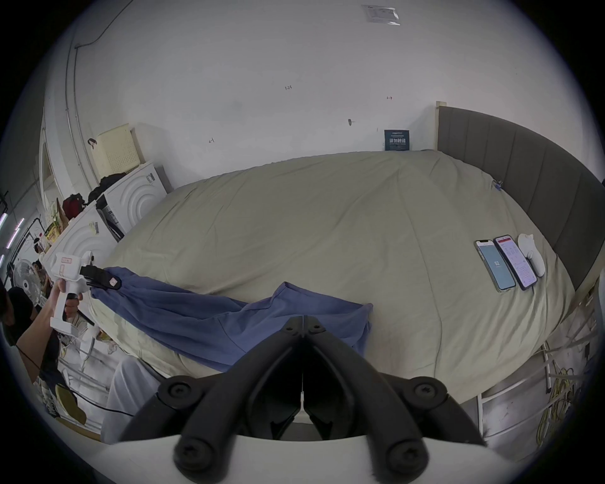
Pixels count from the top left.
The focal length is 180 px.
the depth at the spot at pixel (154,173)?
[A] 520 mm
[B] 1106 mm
B
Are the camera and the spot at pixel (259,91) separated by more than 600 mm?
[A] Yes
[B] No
A
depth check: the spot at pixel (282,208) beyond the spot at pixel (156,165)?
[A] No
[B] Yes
A
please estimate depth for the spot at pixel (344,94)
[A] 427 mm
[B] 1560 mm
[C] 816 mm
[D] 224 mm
C
